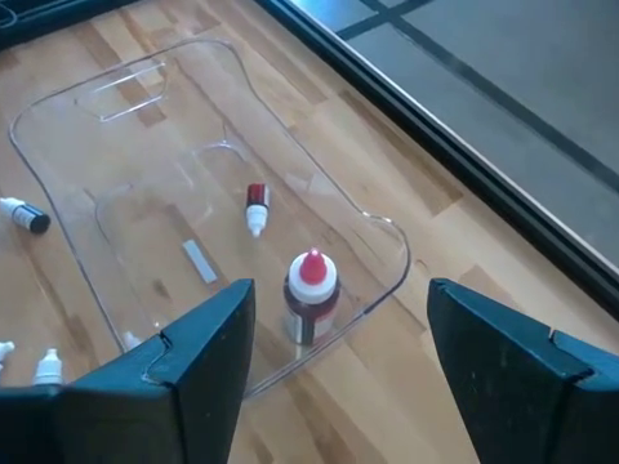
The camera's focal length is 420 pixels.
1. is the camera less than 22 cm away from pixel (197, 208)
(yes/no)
no
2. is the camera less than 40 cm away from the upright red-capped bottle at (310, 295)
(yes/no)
yes
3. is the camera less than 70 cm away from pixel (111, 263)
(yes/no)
yes
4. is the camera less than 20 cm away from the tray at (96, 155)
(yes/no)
no
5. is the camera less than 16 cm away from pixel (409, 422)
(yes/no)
no
